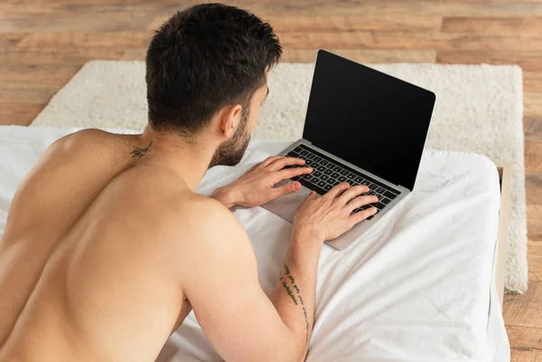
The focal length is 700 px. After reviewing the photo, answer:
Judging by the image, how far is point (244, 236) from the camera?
119 centimetres

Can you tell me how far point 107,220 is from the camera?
3.73 ft

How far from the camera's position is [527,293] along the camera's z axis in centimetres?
202

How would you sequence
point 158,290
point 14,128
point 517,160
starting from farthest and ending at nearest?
point 517,160
point 14,128
point 158,290

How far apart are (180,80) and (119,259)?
1.15 ft

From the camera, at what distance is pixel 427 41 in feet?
10.8

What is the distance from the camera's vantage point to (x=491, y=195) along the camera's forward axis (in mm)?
1646

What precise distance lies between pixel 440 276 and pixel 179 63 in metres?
0.69

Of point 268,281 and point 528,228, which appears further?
point 528,228

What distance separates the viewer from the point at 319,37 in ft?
11.3

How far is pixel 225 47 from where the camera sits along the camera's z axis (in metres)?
1.28

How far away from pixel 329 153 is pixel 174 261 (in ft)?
2.66

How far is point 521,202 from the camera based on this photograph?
2316 millimetres

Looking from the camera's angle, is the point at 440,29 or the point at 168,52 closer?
the point at 168,52

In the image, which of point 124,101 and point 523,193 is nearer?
point 523,193

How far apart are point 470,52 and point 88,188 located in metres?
2.38

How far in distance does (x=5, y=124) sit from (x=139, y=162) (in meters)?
2.02

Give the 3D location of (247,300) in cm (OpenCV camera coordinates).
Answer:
(-4, 21, 121)

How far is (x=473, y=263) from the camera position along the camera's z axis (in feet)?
4.81

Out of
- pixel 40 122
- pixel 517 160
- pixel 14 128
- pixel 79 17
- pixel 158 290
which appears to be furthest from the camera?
pixel 79 17

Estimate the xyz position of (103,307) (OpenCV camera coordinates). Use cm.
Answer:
(-27, 20, 110)

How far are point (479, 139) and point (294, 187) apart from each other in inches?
47.9

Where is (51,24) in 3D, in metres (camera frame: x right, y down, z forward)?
(-1.20, -0.85, 3.81)
